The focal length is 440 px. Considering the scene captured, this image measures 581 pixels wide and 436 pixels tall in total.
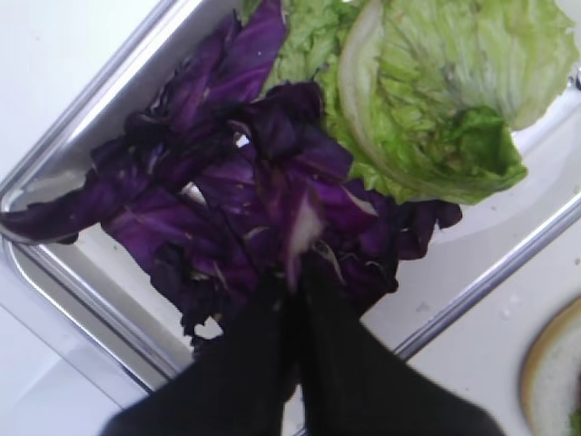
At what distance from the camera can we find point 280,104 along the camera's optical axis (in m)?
0.159

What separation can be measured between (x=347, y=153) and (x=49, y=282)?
133mm

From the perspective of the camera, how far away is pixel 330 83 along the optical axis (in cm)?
15.4

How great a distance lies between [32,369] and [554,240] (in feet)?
0.782

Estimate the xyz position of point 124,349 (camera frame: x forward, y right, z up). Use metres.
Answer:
(0.202, -0.075, -0.068)

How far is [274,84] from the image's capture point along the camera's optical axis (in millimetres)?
170

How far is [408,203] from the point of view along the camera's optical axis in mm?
178

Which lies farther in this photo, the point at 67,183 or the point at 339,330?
the point at 67,183

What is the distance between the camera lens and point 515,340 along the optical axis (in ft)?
0.650

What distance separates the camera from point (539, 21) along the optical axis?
0.507 ft

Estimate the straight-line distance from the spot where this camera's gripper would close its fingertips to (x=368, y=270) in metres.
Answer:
0.064

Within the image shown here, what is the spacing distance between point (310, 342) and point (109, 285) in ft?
0.460

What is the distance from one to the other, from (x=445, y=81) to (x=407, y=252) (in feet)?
0.222

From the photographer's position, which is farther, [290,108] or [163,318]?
[163,318]

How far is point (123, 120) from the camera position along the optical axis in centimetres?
16.5

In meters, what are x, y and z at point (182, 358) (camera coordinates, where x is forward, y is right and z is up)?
(0.202, -0.049, -0.073)

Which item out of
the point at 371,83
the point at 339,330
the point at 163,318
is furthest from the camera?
the point at 163,318

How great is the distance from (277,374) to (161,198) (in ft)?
0.385

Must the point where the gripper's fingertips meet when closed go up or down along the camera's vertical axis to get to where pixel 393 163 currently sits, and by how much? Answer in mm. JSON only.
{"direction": "up", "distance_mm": 40}

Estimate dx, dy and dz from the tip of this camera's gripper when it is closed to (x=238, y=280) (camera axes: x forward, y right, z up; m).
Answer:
(0.057, -0.022, -0.005)

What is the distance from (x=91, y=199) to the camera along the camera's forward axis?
16.7 cm

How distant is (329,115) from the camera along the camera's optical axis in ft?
0.515

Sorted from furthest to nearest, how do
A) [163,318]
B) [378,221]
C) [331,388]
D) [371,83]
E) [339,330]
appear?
[163,318], [378,221], [371,83], [339,330], [331,388]

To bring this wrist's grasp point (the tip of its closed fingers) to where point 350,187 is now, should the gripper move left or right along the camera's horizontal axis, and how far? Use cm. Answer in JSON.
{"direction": "right", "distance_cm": 2.2}

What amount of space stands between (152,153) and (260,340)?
0.374 feet

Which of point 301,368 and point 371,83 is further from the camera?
point 371,83

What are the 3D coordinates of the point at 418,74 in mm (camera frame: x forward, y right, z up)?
(164, 46, 45)
